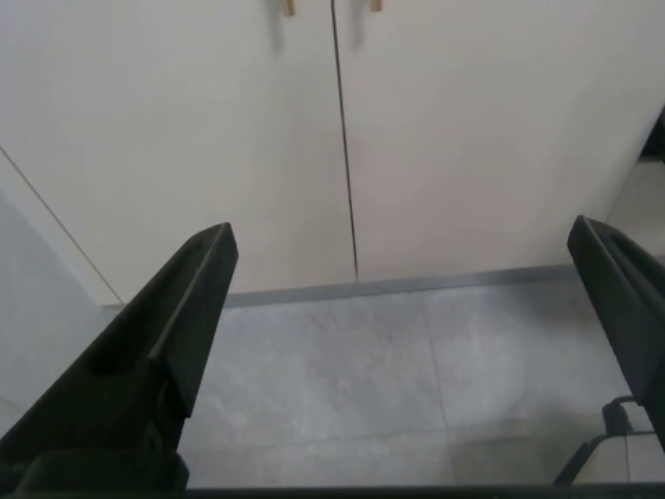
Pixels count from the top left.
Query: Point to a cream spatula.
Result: Not in frame
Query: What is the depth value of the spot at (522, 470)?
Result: 26.4 inches
